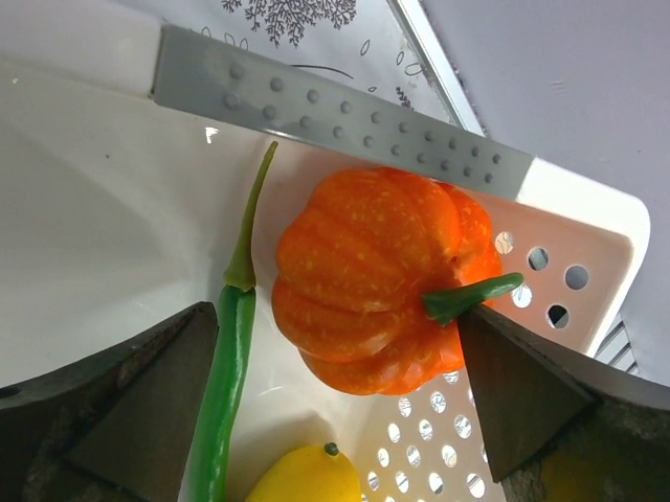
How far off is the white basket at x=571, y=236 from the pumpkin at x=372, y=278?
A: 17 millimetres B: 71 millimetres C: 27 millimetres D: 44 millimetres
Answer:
B
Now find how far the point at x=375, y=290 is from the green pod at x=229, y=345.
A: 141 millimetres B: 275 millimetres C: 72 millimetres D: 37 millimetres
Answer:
C
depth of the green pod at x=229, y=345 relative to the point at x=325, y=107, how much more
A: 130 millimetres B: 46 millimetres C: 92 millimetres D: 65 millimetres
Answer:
C
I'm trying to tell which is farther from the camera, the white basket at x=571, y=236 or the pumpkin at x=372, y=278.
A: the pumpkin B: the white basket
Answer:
B
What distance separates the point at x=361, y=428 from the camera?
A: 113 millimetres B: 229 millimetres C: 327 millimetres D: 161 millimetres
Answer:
B
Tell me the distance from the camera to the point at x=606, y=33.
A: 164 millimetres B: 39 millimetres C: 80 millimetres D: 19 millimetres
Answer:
A
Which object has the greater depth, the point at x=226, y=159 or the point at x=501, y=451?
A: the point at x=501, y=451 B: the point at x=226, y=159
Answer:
B
